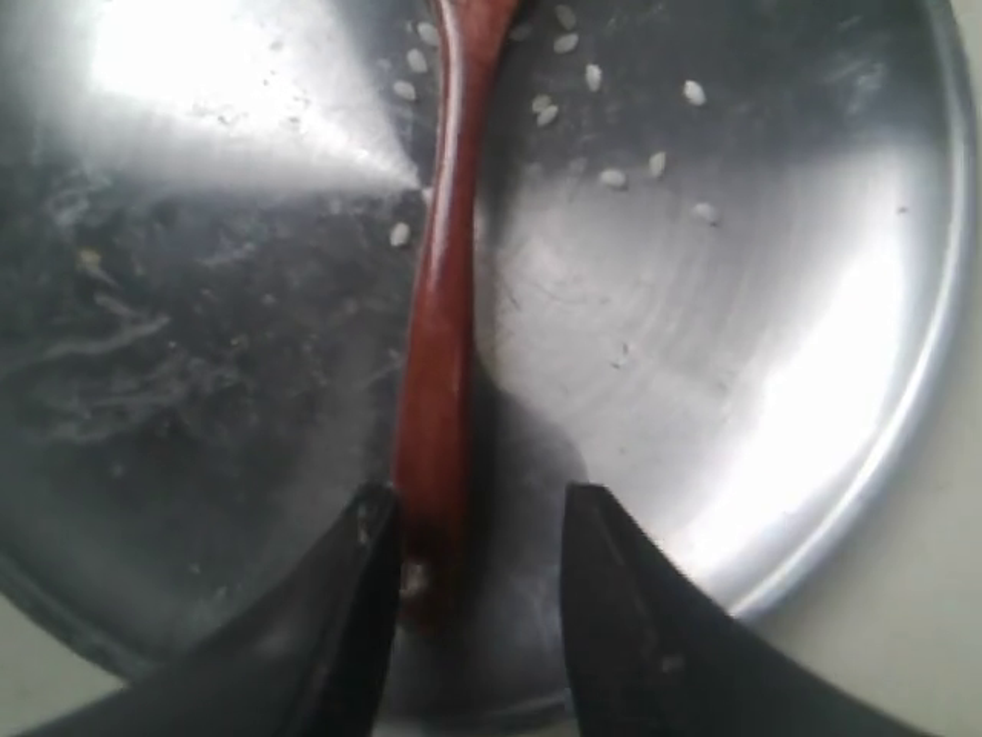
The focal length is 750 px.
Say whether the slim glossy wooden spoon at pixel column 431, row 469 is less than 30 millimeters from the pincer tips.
yes
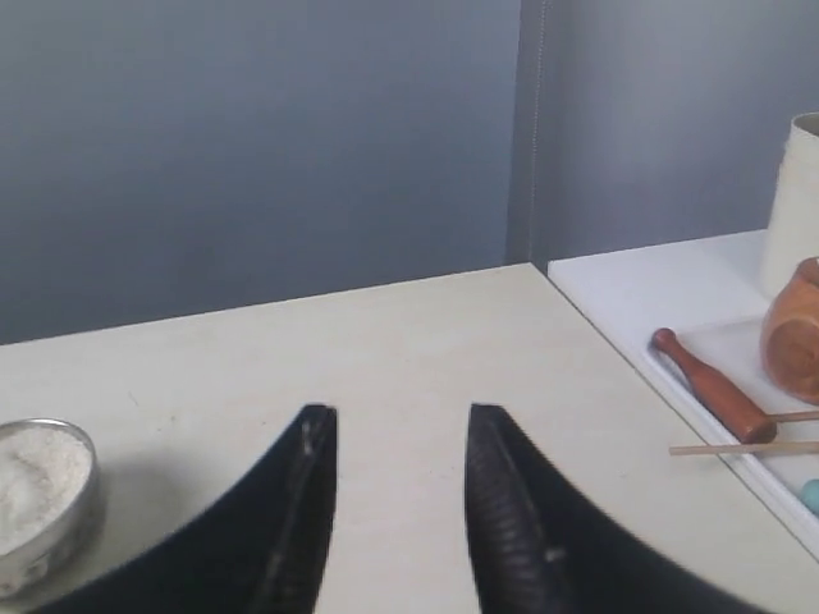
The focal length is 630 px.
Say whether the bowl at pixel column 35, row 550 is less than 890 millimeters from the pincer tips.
yes
